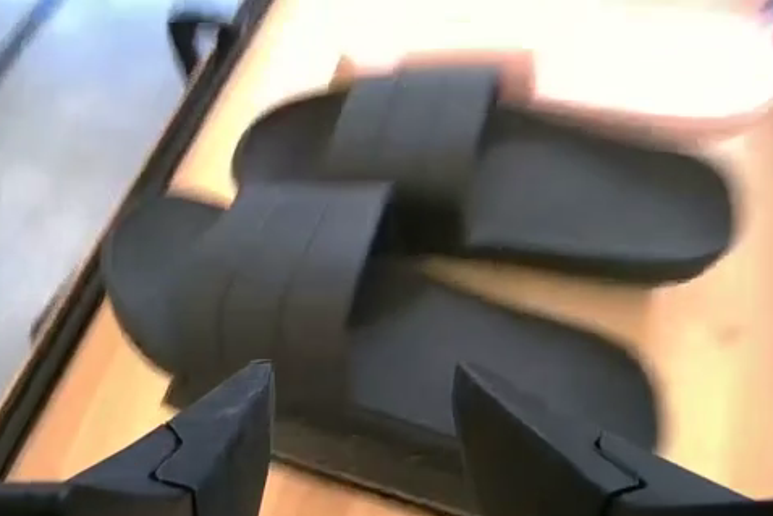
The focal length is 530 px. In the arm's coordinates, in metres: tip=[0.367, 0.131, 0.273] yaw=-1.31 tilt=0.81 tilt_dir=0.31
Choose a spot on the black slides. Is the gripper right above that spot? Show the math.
Black slides: pixel (447, 240)
Going straight down, the gripper lands at: (361, 466)
Gap right in the image ≈ 0.042 m
Gap up in the image ≈ 0.094 m
Image right, in the arm's axes = (cos(yaw), sin(yaw)) = (cos(-1.31), sin(-1.31)) = (0.258, -0.966)
Image up, in the arm's axes = (-sin(yaw), cos(yaw)) = (0.966, 0.258)
Move = gap right × image right + gap up × image up = 0.042 × (0.258, -0.966) + 0.094 × (0.966, 0.258) = (0.102, -0.016) m
Target = tip + move = (0.367, 0.131) + (0.102, -0.016) = (0.469, 0.115) m
Length of the move = √(0.102² + (-0.016)²) = 0.103 m
Lined up (within 0.02 m)? 0.103 ≥ 0.02, so no
